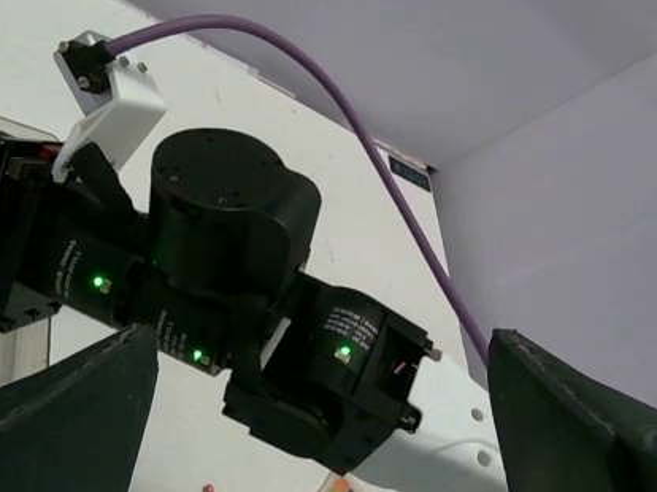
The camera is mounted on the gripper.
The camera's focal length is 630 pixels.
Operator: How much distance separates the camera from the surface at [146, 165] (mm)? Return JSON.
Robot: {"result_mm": 634}
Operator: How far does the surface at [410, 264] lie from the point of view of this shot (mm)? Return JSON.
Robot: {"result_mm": 921}
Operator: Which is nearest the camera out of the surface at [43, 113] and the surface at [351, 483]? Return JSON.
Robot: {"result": "surface at [43, 113]"}
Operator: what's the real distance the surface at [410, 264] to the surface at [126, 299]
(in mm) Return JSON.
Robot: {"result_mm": 659}
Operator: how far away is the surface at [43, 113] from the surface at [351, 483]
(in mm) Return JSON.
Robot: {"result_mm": 479}
